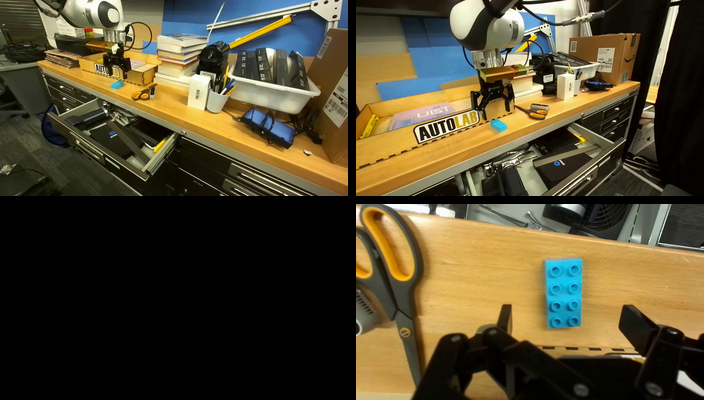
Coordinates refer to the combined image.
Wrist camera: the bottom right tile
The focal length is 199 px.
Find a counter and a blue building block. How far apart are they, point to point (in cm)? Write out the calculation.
Counter: at (478, 272), depth: about 21.7 cm
Blue building block: at (564, 292), depth: about 20.8 cm
Offset in the image plane: about 9.4 cm
Depth offset = 21.7 - 20.8 = 0.9 cm
Straight-line distance = sqrt(offset in the image plane^2 + depth offset^2) = sqrt(9.4^2 + 0.9^2) = 9.4 cm
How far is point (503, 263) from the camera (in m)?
0.213
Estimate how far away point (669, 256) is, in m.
0.209
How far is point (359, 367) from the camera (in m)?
0.259
